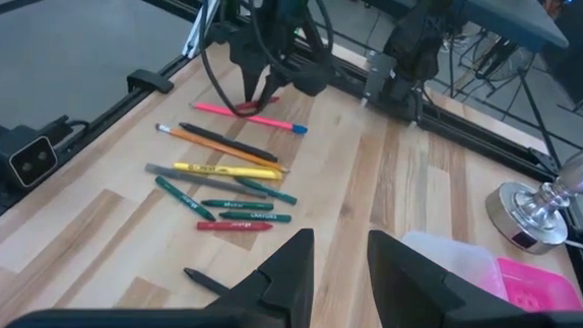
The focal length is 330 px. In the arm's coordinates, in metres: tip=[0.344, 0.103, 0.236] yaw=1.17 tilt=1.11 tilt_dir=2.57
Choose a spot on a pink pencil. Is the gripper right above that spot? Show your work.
Pink pencil: pixel (273, 123)
Spot straight below the gripper: below the picture
Offset right in the picture ≈ 0.010 m
Offset up in the picture ≈ 0.359 m
Picture right, in the arm's axes = (cos(yaw), sin(yaw)) = (cos(1.17), sin(1.17)) = (0.390, 0.921)
Picture up, in the arm's axes = (-sin(yaw), cos(yaw)) = (-0.921, 0.390)
Move = offset right × picture right + offset up × picture up = 0.010 × (0.390, 0.921) + 0.359 × (-0.921, 0.390) = (-0.327, 0.149) m
Target = tip + move = (0.344, 0.103) + (-0.327, 0.149) = (0.017, 0.252) m
Distance to move = √((-0.327)² + 0.149²) = 0.359 m
Lined up (within 0.02 m)? 0.359 ≥ 0.02, so no
